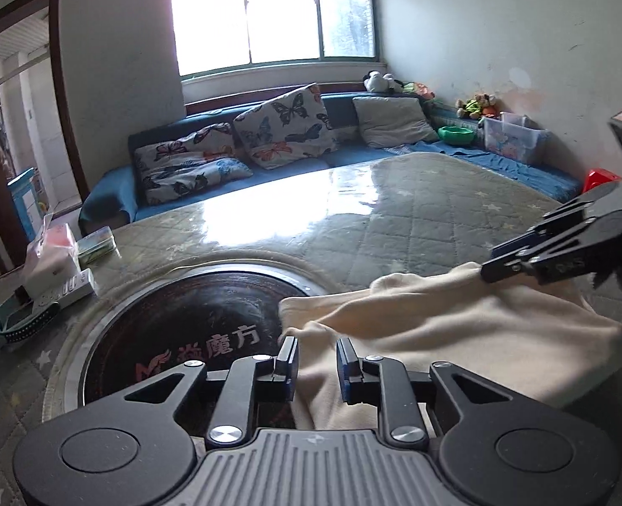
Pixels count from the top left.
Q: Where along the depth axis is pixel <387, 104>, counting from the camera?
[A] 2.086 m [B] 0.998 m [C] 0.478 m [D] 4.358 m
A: A
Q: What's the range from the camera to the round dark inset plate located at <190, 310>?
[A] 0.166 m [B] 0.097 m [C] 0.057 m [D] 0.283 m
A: D
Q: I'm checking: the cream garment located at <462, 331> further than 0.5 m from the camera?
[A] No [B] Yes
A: A
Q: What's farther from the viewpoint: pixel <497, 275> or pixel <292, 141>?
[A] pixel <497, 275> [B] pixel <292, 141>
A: B
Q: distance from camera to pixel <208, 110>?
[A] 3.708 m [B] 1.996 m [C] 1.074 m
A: B
